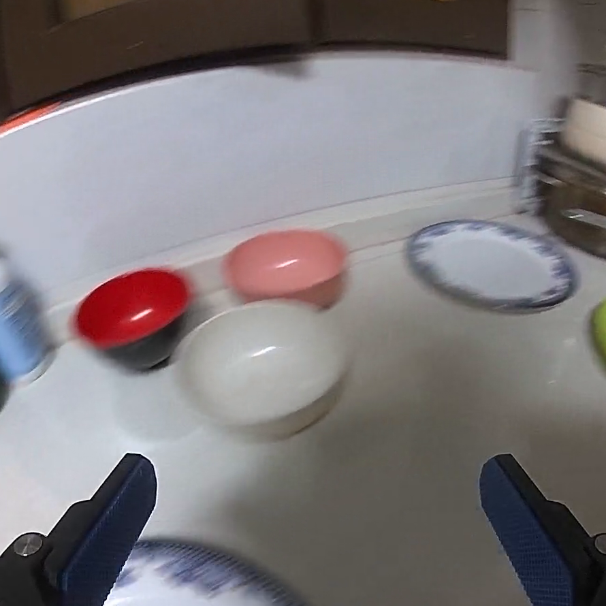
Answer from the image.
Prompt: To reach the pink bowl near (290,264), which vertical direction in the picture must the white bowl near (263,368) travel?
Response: Up.

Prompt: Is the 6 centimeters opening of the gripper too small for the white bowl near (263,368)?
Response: Yes.

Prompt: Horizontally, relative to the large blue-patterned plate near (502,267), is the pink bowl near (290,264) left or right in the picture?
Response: Left.

